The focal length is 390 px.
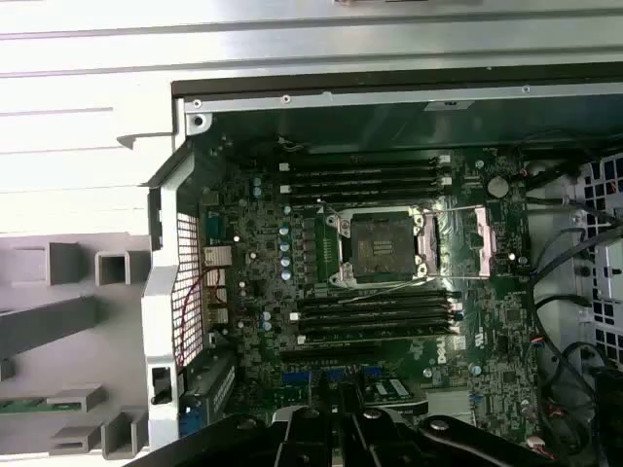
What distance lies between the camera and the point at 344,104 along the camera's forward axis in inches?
8.51

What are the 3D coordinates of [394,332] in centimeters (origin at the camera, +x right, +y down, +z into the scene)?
(7.8, 8.7, 35.9)

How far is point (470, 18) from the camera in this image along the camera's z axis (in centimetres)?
39.2

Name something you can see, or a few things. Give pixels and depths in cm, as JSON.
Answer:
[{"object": "motherboard socket", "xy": [382, 244], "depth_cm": 36.2}]

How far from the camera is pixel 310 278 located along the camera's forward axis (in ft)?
1.174

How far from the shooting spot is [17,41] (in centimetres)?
38.2

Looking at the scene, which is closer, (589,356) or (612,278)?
(612,278)

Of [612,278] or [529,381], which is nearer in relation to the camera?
[612,278]

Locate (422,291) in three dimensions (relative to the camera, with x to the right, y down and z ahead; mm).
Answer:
(106, 49, 362)

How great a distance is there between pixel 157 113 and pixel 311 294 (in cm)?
21.0

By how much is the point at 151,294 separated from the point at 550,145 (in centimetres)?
38.4

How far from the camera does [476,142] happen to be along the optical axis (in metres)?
0.356

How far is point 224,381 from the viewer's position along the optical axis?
301 millimetres

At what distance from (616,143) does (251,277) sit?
36.1cm

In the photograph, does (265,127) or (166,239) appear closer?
(166,239)

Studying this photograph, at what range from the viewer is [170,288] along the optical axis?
8.35 inches

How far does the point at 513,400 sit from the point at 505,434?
0.033 metres

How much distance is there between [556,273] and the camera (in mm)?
380
